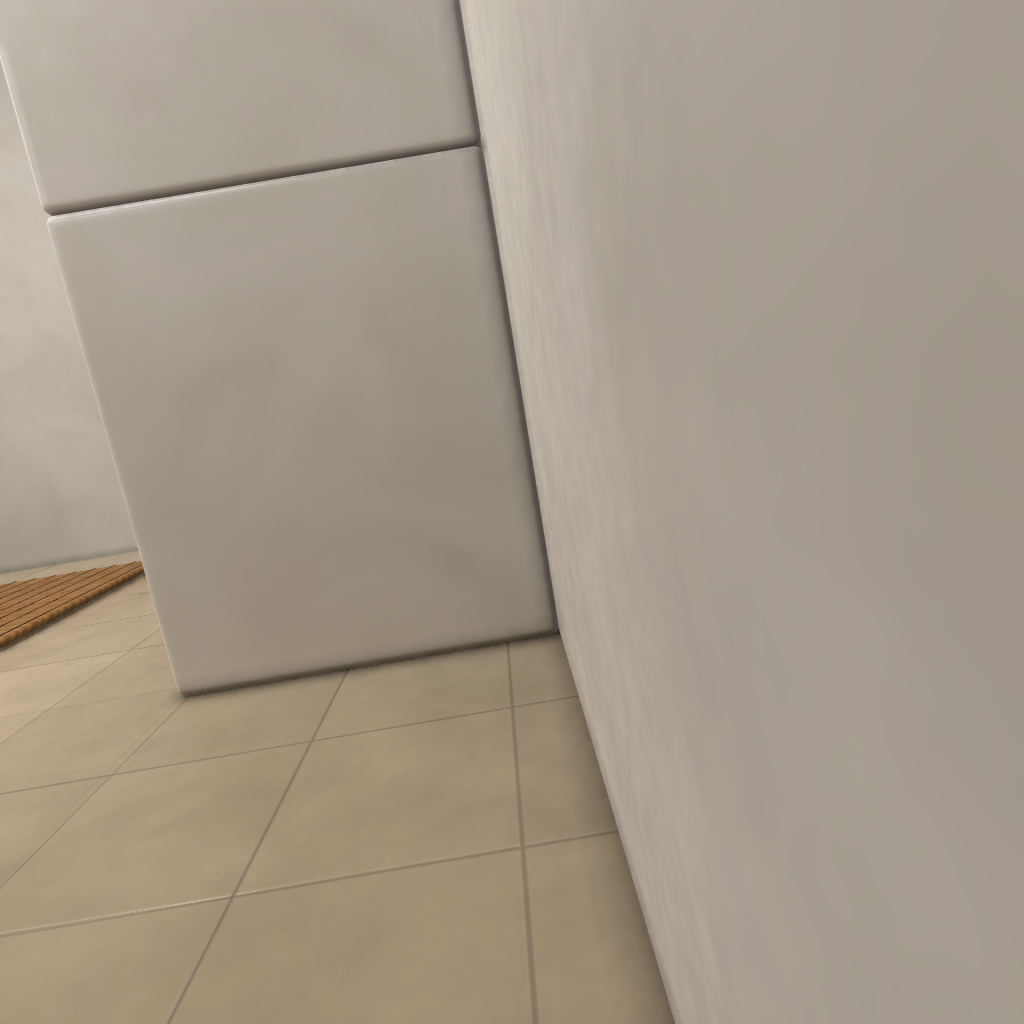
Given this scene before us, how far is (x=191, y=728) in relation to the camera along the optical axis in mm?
1066

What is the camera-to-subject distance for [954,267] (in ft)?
0.249

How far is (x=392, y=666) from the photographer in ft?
3.882

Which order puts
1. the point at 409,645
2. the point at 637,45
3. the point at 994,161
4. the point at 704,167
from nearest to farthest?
the point at 994,161 → the point at 704,167 → the point at 637,45 → the point at 409,645

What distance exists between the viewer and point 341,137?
3.389ft

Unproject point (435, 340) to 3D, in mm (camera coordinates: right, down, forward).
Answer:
(-129, -290, 1095)

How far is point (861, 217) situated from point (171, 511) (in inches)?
48.25

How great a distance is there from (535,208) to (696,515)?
36.2 centimetres

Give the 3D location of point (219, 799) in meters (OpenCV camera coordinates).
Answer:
(-0.382, 0.375, 0.844)

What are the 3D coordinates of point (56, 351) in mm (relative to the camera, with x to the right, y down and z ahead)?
(-2016, -710, 2864)

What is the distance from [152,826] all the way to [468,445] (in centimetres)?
70.8

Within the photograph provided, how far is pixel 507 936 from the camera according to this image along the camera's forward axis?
22.01 inches

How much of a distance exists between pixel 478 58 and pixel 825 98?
0.884m

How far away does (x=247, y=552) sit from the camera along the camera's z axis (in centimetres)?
115.1

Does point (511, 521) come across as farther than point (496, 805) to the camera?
Yes

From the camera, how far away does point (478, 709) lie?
969 mm

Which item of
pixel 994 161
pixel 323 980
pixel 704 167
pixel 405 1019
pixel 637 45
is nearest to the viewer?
pixel 994 161

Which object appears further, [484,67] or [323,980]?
[484,67]

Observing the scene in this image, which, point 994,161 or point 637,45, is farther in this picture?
point 637,45

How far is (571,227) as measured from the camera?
335mm

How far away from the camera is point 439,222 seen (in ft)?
3.482

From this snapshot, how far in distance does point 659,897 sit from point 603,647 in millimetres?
174

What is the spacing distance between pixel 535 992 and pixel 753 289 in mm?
561
